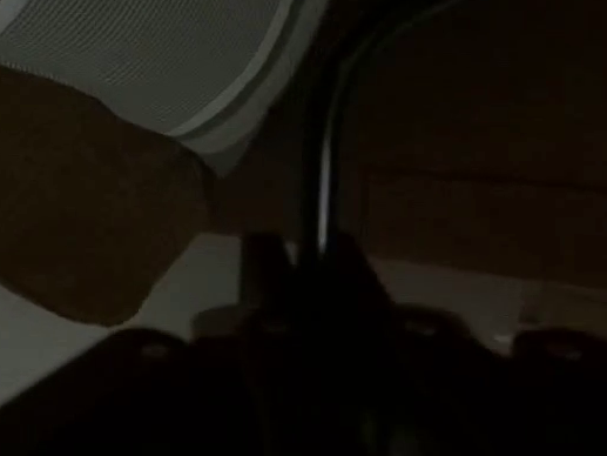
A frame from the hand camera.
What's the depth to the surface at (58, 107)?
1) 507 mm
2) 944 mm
2) 944 mm
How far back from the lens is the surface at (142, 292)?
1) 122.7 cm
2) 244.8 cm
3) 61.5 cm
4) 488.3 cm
1) 122.7 cm
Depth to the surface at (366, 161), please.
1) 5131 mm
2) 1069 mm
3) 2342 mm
2) 1069 mm
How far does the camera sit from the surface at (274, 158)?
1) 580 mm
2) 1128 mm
2) 1128 mm
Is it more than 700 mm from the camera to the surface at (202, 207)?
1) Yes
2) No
1) Yes
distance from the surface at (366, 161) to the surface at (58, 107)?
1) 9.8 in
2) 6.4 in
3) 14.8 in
3) 14.8 in
